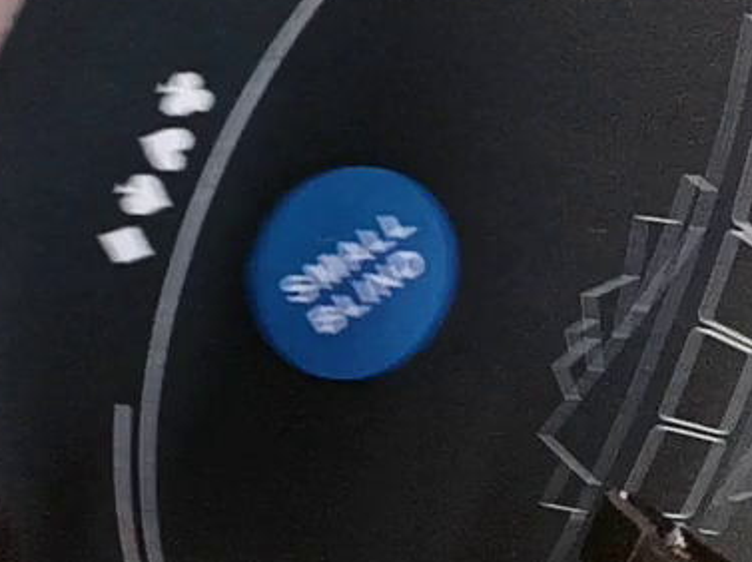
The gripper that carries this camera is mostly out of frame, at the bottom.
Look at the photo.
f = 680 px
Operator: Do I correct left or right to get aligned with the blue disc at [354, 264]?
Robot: right
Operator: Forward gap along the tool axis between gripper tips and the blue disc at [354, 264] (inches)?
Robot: approximately 2.7 in
